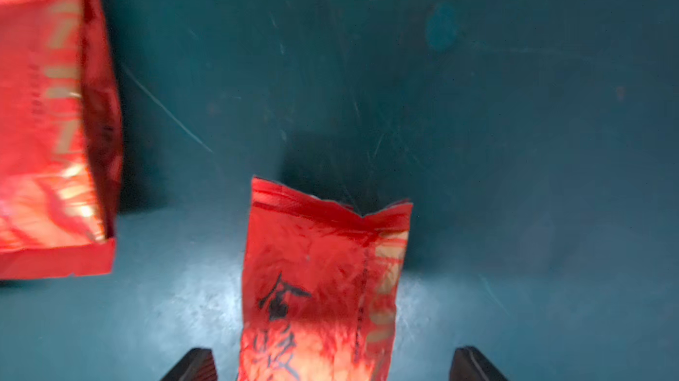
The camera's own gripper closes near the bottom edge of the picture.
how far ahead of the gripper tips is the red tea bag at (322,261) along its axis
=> roughly 0.024 m
